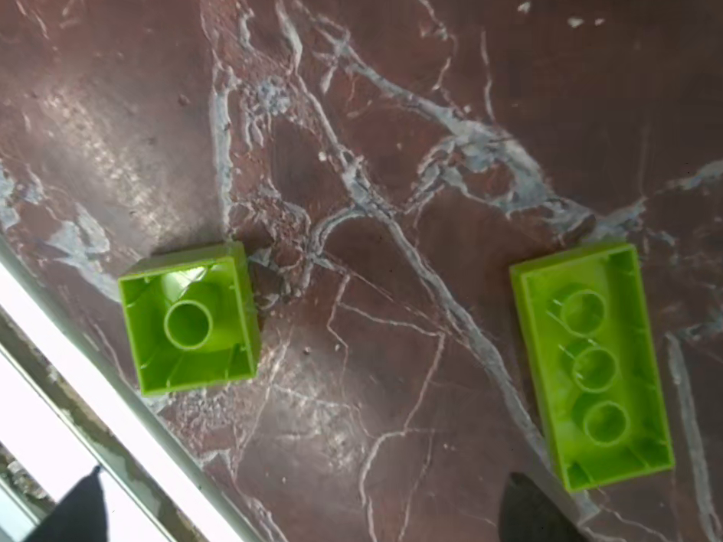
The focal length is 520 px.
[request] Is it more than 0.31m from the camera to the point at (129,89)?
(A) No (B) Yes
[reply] A
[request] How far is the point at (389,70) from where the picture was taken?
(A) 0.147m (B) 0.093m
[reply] A
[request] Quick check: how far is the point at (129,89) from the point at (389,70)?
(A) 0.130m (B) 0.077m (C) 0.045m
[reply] B
